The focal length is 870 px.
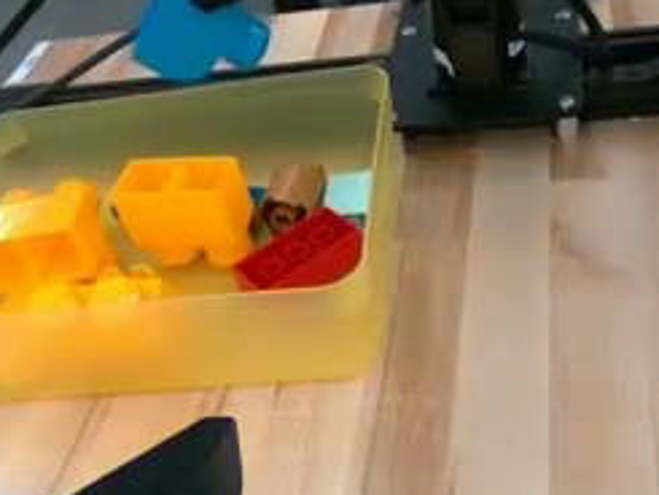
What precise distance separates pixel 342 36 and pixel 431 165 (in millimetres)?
203

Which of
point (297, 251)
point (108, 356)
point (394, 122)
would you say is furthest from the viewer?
point (394, 122)

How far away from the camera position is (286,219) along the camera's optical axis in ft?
1.631

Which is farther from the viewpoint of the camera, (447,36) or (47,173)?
(47,173)

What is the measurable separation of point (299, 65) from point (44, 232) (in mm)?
285

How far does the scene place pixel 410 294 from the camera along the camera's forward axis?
457 millimetres

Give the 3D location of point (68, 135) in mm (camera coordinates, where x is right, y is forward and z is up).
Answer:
(-162, 566, 69)

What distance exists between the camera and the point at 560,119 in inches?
20.43

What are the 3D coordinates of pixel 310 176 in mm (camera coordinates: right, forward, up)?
(-10, 508, 40)

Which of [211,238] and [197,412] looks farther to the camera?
[211,238]

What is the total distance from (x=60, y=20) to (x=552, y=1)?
2857 millimetres

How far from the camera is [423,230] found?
495 millimetres

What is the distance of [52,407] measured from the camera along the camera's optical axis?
45.5 centimetres

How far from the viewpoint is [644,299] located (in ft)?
1.366

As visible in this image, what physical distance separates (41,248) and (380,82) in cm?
20.6

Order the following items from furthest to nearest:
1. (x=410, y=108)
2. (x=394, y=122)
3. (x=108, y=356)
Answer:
1. (x=410, y=108)
2. (x=394, y=122)
3. (x=108, y=356)

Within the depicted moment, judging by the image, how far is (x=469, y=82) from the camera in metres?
0.543

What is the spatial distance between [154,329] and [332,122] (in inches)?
7.33

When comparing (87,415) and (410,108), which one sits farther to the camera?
(410,108)

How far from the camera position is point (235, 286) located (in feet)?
1.604

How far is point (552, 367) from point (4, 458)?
27.1 cm

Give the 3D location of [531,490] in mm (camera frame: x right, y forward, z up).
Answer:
(84, 350, -101)

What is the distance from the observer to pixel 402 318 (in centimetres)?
44.6
